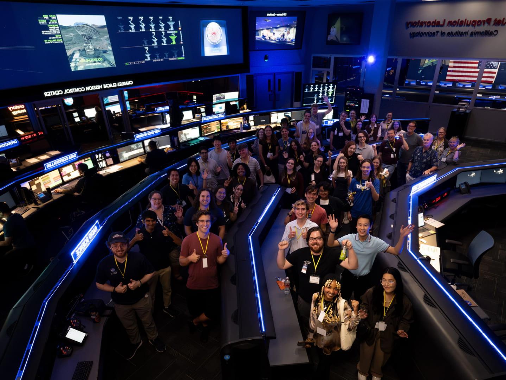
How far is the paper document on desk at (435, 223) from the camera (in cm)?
442.2
